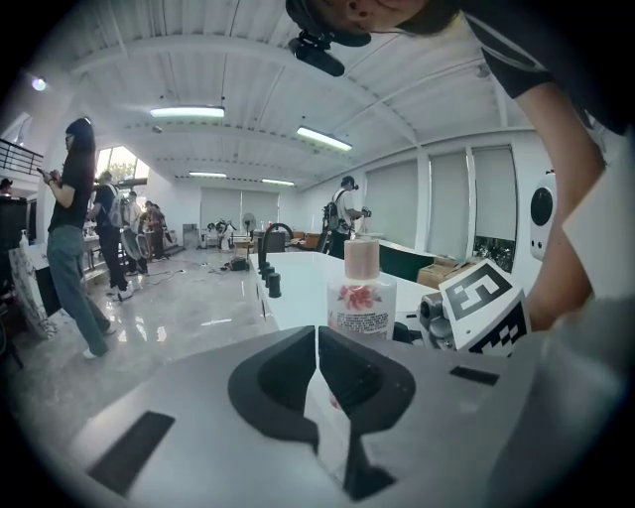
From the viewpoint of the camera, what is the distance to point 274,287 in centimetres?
54.3

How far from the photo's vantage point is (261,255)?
0.805 metres
